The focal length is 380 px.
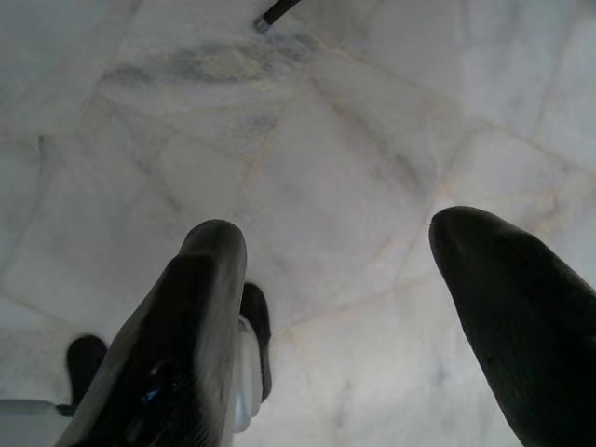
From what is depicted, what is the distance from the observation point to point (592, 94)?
0.67m

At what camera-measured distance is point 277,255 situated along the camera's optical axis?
0.64m

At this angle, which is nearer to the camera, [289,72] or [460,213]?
[460,213]

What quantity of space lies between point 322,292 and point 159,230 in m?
0.30

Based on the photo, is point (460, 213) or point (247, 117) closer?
point (460, 213)

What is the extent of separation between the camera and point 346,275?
636 mm

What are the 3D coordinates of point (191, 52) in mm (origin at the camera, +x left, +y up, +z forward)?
(188, 295, 656)

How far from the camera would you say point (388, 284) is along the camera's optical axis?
25.03 inches

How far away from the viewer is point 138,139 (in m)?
0.65

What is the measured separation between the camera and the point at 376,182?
2.121 ft

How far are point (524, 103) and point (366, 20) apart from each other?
0.32 m

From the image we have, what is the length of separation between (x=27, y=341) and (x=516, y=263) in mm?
761

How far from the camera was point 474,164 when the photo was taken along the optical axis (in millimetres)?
654

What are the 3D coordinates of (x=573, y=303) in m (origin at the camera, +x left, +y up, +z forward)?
(-0.045, -0.014, 0.061)

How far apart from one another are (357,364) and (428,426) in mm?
160

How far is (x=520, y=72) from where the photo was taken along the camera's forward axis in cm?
66.9

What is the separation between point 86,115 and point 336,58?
44.8 centimetres

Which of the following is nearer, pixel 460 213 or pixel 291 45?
pixel 460 213

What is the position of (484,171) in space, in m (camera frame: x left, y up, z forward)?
(-0.327, 0.085, 0.654)

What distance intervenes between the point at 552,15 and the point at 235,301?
862mm

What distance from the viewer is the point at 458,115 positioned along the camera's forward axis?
25.92 inches
